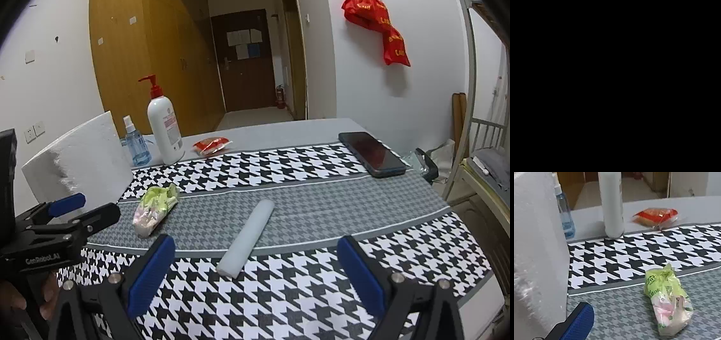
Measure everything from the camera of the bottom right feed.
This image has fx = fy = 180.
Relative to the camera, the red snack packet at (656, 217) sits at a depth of 0.34 meters.
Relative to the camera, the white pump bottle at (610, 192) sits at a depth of 0.28 meters.
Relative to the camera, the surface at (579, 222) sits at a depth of 0.41 meters.
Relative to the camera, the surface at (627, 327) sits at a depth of 0.19 meters.
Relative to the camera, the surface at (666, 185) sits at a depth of 2.63 meters.
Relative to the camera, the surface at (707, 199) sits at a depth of 0.45 meters.
